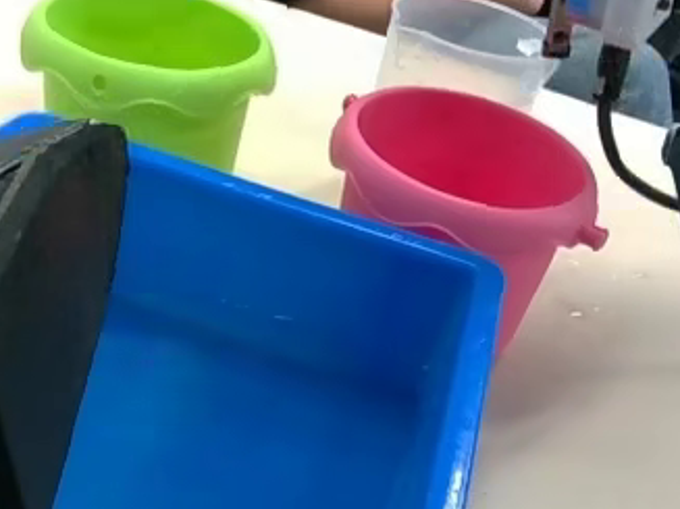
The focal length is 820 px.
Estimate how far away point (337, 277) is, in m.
0.302
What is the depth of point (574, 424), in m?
0.350
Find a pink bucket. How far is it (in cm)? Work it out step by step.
Pixel: (439, 163)
Opposite edges: (367, 96), (550, 259)
Span in pixels = √((550 − 367)² + (259 − 96)²) = 245 px
Physical span ≈ 10.3 cm
Distance from the camera = focal length × physical span / span in pixels = 820 × 10.3 / 245 = 34.5 cm
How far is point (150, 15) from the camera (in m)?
0.392
